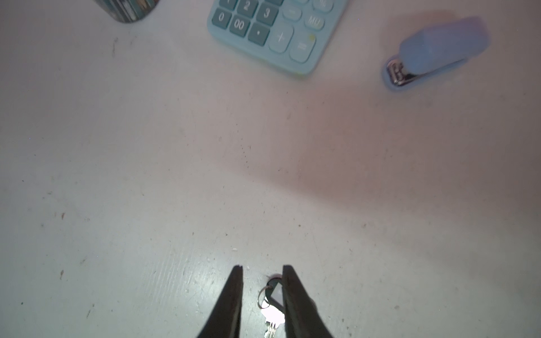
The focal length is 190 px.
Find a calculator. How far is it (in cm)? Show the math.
Location: (282, 31)
Endpoints: (215, 37), (330, 37)
Size in pixels = 330 − 215 = 115 px
Actual size ≈ 11.1 cm
Distance = focal length × actual size ÷ size in pixels = 190 × 11.1 ÷ 115 = 18.3 cm
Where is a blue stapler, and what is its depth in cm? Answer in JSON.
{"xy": [442, 46], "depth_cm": 13.0}
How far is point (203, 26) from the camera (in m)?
0.206
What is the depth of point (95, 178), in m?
0.223
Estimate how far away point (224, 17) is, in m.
0.184
